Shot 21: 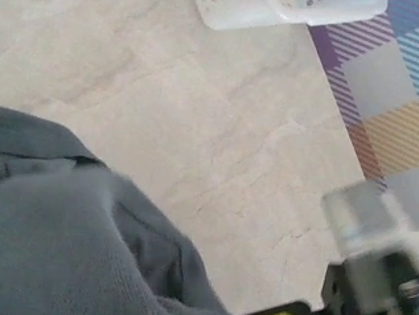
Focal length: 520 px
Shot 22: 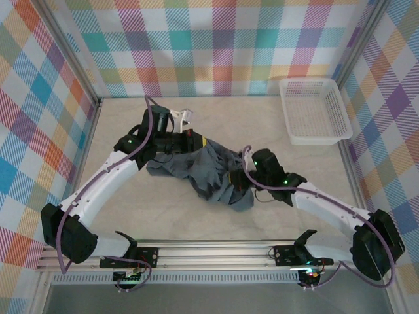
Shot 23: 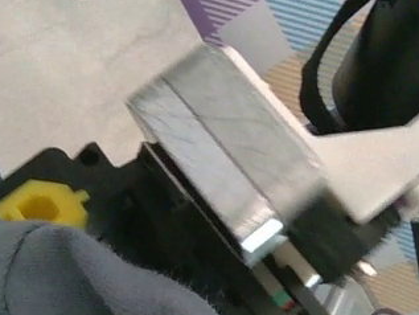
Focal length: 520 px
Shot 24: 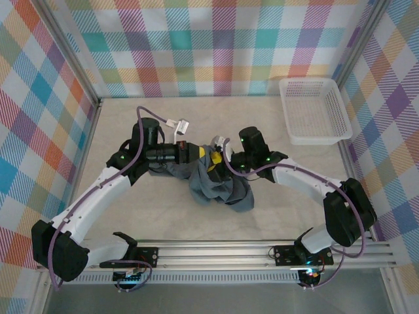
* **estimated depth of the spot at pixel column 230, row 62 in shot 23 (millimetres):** 108
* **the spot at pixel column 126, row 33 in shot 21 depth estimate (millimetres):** 465
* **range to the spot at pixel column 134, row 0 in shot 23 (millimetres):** 620
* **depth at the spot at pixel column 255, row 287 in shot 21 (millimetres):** 485
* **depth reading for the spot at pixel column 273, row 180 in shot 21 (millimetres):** 549
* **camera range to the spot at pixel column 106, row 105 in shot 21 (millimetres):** 427
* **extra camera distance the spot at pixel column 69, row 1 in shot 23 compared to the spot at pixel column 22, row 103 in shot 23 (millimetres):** 96
